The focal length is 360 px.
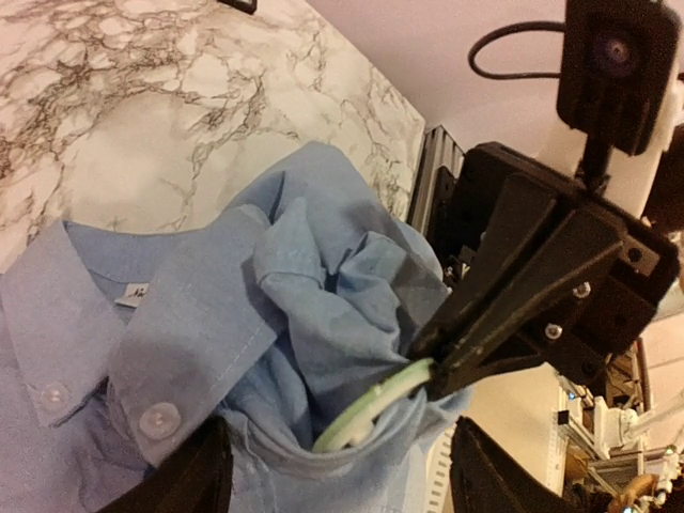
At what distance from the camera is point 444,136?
598 mm

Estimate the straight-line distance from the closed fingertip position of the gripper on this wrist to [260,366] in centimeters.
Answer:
3.1

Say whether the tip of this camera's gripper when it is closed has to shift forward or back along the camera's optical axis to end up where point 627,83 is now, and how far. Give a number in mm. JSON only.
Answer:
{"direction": "back", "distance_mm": 18}

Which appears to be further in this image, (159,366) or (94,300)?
(94,300)

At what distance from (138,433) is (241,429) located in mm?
28

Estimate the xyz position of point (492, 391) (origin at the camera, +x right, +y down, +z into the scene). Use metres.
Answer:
(0.202, 0.185, 0.430)

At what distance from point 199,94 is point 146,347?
0.774ft

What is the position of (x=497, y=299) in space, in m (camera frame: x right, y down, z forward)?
(0.042, 0.013, 0.090)

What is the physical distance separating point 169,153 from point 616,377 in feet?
11.884

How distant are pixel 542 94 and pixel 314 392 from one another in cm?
61.3

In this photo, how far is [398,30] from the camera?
1.572ft

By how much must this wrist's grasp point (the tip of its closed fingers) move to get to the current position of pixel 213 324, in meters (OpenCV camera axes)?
(-0.035, -0.033, 0.003)

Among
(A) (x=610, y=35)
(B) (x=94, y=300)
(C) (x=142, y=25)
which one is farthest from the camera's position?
(C) (x=142, y=25)

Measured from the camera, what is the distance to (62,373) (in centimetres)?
12.7

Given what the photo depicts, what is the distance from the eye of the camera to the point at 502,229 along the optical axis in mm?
104

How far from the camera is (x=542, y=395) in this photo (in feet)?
1.796

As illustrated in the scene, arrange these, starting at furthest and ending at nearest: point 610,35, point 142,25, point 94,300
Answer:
point 142,25 > point 94,300 > point 610,35

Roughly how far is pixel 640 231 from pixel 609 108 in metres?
0.051

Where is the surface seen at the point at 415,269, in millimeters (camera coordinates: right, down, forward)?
(26, 6, 125)

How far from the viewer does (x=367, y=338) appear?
9.1 cm

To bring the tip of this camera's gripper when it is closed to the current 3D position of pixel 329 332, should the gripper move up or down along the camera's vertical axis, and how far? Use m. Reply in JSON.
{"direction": "up", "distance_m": 0.032}

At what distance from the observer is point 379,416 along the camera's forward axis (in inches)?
3.25

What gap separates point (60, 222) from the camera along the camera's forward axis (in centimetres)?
15.8

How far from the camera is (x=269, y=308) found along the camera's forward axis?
99mm

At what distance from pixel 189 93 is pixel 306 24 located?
0.237 meters

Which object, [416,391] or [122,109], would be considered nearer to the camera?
[416,391]

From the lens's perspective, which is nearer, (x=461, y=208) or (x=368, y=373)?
(x=368, y=373)
